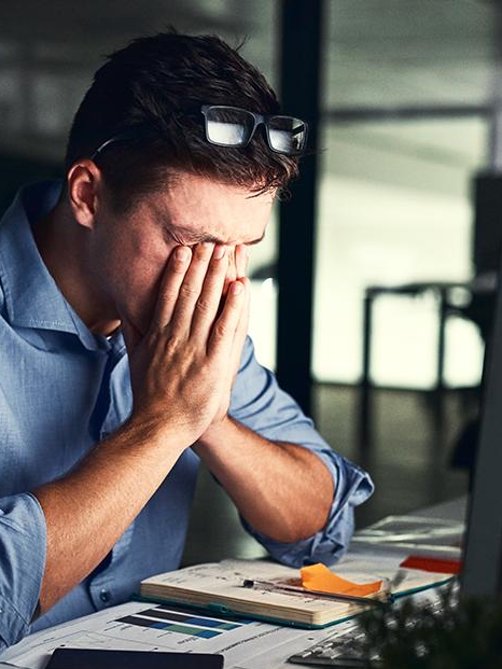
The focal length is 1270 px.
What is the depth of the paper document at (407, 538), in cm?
180.9
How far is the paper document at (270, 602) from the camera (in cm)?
142.0
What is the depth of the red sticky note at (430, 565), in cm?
160.1
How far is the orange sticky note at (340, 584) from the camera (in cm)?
143.1
